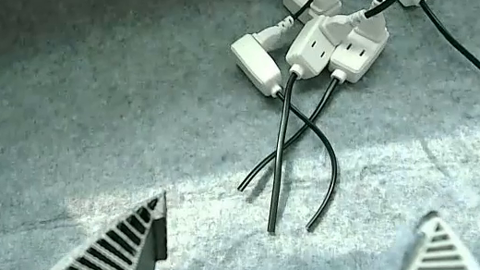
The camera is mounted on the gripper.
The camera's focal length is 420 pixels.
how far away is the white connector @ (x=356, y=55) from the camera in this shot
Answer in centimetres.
33.9 centimetres

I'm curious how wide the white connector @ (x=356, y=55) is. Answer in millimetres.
29 millimetres

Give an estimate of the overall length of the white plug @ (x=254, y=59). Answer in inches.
2.2 inches

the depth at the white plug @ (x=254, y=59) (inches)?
13.5 inches

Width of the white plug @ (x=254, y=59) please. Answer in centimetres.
2.3 centimetres

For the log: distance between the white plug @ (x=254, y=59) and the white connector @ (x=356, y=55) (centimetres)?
8.2 centimetres

